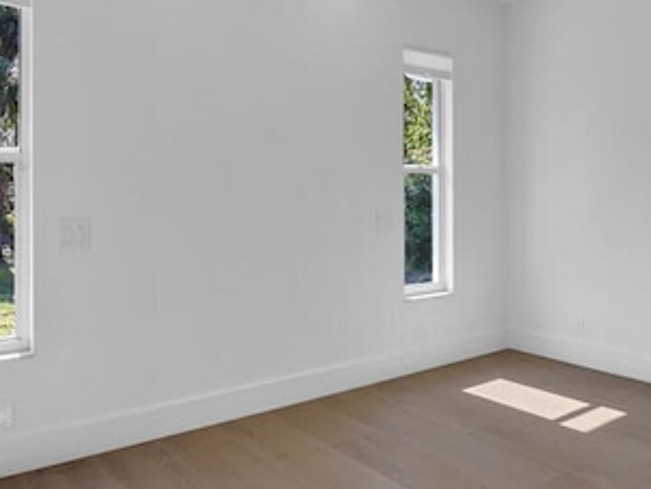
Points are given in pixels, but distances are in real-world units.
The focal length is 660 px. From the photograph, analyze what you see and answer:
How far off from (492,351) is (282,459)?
240 cm

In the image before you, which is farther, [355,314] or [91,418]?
[355,314]

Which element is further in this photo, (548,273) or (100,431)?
(548,273)

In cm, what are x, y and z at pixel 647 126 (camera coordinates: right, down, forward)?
(223, -81, 422)

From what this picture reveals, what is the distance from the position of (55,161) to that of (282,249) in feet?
4.38

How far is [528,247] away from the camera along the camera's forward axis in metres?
5.21

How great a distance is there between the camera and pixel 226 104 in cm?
398

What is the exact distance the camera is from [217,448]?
3697 mm

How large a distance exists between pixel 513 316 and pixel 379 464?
245 cm

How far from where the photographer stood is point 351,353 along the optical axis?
180 inches

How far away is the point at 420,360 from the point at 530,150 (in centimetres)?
187

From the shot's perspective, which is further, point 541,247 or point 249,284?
point 541,247

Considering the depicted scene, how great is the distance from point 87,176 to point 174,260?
0.62m

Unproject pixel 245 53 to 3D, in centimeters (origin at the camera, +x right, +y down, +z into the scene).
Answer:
(-45, -115, 402)

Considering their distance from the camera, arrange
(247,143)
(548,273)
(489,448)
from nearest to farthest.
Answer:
(489,448), (247,143), (548,273)

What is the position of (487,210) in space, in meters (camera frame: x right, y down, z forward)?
(1.34, -0.28, 5.29)

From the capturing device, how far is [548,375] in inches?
182

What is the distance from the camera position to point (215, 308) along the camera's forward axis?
403cm

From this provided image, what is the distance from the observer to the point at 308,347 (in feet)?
14.4

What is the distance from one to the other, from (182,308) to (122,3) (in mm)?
1656

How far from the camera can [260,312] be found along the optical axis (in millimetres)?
4186

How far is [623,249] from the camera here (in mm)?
4445

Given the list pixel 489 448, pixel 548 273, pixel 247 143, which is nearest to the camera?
pixel 489 448
